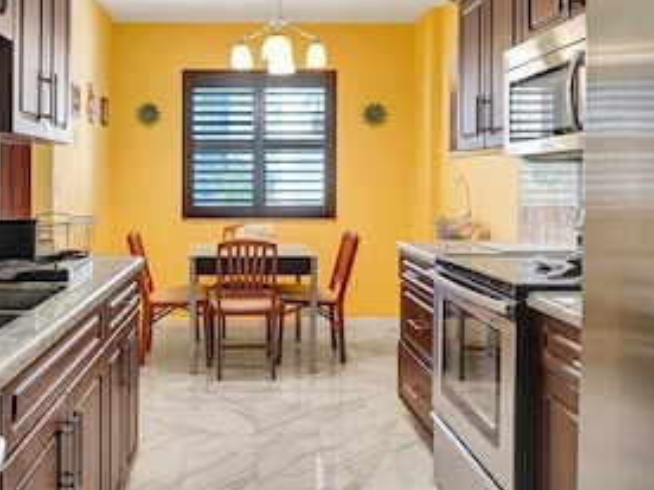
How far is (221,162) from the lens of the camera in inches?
235

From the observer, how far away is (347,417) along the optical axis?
3.86m

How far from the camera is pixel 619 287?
3.55 feet

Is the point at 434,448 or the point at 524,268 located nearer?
the point at 524,268

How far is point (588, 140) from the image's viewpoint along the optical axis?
116 cm

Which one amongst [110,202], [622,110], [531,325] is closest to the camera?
[622,110]

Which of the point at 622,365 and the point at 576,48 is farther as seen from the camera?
the point at 576,48

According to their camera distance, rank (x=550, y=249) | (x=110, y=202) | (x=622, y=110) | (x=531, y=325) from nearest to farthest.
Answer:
(x=622, y=110) < (x=531, y=325) < (x=550, y=249) < (x=110, y=202)

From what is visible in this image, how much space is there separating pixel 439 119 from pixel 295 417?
2.66 meters

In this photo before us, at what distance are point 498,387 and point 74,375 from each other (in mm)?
1269

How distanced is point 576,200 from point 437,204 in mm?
2161

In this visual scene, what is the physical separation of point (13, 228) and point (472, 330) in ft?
5.26

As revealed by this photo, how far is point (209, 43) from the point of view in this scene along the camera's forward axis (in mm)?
5793

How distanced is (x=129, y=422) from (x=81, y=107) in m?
2.53

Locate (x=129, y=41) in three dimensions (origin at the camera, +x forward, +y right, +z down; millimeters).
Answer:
(5712, -1653, -1702)

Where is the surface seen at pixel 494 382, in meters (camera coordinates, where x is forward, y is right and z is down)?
(2.36, 0.51, 0.42)

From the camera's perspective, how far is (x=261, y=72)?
588 cm

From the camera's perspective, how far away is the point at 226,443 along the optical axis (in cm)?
342

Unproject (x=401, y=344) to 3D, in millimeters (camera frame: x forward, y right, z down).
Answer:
(3894, 371, 505)

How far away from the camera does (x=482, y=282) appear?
247 centimetres

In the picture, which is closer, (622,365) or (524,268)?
(622,365)

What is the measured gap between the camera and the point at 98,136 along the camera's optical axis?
5223 millimetres

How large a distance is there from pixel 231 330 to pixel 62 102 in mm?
3269
